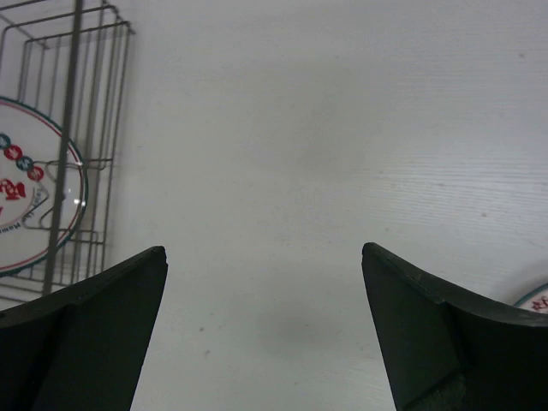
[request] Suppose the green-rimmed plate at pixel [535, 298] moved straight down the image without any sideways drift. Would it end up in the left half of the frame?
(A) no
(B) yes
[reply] (A)
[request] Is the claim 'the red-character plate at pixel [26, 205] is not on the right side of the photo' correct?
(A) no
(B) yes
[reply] (B)
